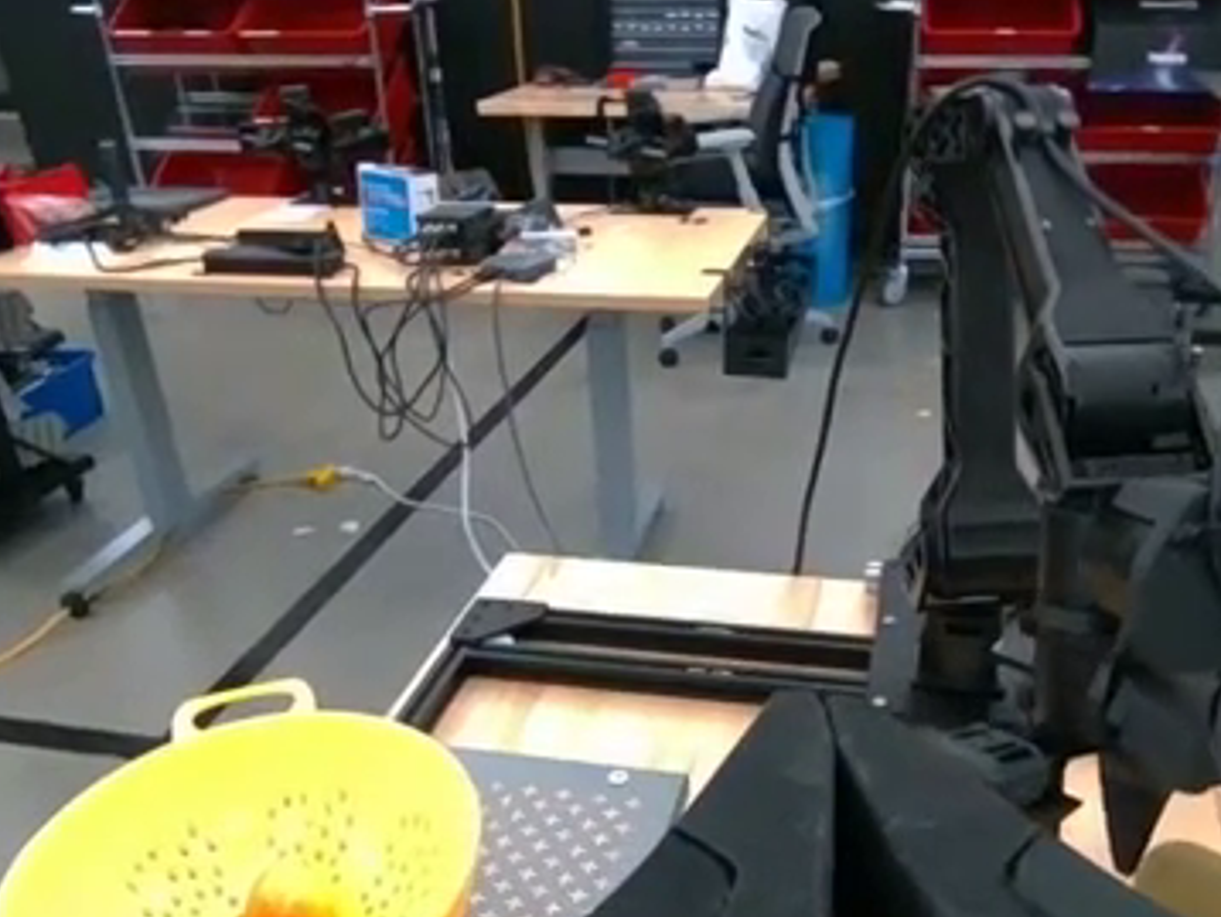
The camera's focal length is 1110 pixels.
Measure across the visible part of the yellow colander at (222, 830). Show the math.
True size ≈ 15.1 cm
Edges: (22, 849), (477, 808)
Size in the image = sqrt((477 - 22)^2 + (849 - 808)^2) = 457 px
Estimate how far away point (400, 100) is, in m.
4.366
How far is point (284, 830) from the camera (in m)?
0.425
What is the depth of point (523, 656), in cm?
82.8
